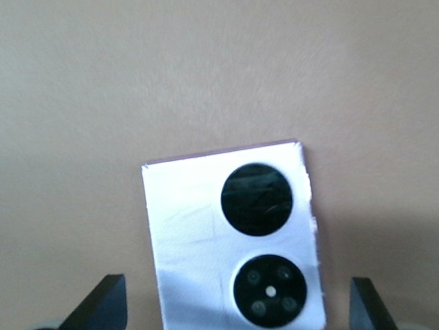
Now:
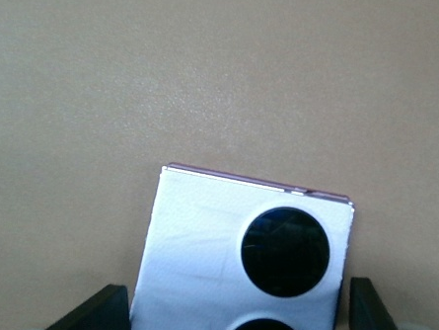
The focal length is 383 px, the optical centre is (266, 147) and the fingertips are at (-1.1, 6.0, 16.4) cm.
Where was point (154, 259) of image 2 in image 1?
[160, 240]
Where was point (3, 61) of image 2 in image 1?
[21, 90]
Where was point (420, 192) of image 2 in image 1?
[390, 146]
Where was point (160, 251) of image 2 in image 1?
[162, 232]
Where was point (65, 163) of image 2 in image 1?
[87, 167]
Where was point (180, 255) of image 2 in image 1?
[178, 230]
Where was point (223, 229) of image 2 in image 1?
[204, 199]
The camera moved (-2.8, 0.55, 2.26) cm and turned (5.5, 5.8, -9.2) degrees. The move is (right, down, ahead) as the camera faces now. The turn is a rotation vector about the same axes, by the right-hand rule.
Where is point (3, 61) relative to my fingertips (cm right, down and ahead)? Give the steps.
In image 1: (21, 90)
Lens distortion: small
With the camera's turn undone = (21, 90) rotated by (-5.5, -5.8, 9.2) degrees = (-23, 81)
Parallax in x = -23 - 3 = -26 px
Pixels from centre = -23 - 266 = -289 px
Depth = (focal length * move right - pixels from centre * move ahead) / parallax = (383 * (-2.8) - (-289) * 2.26) / (-26) = (-1072.4 - (-653.14)) / (-26) = -419.26 / (-26) = 16.1 cm
Right of the camera: about -11.3 cm
Down from the camera: about -3.6 cm
From the fingertips = (right, down, depth) - fingertips = (-11.3, -3.6, 16.1) - (-1.1, 6.0, 16.4) = (-10.2, -9.6, -0.3) cm
Would the fingertips close on that exact spot? no
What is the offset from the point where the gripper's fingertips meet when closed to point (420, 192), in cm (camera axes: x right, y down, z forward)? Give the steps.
In image 1: (390, 146)
Lens distortion: small
With the camera's turn undone = (390, 146) rotated by (-5.5, -5.8, 9.2) degrees = (345, 199)
Parallax in x = 345 - 420 = -75 px
Pixels from centre = 345 - 266 = 79 px
Depth = (focal length * move right - pixels from centre * move ahead) / parallax = (383 * (-2.8) - 79 * 2.26) / (-75) = (-1072.4 - 178.54) / (-75) = -1250.94 / (-75) = 16.7 cm
Right of the camera = (x - centre x) * depth / focal length = (420 - 266) * 16.7 / 383 = 6.7 cm
Down from the camera = (y - centre y) * depth / focal length = (192 - 147) * 16.7 / 383 = 2.0 cm
From the fingertips = (right, down, depth) - fingertips = (6.7, 2.0, 16.7) - (-1.1, 6.0, 16.4) = (7.8, -4.0, 0.3) cm
Would the fingertips close on that exact spot? no
